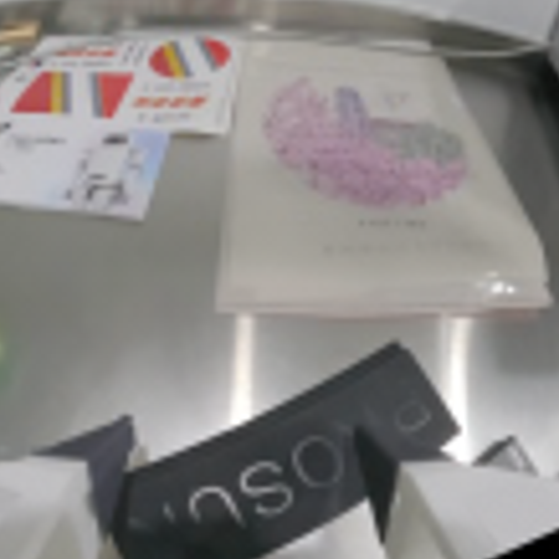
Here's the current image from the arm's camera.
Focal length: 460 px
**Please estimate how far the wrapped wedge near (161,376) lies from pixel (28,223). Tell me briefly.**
I don't see any wrapped wedge in this image.

**What's the spatial distance between pixel (325,325) and pixel (74,371)? Tell me briefly.**
About 136 mm.

